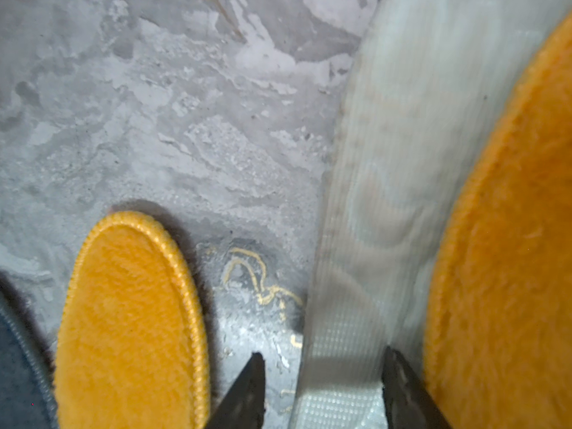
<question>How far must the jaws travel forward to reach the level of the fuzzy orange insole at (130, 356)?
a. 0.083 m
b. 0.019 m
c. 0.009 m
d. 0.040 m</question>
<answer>b</answer>
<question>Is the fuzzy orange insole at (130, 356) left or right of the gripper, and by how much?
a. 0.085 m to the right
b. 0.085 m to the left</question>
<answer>b</answer>
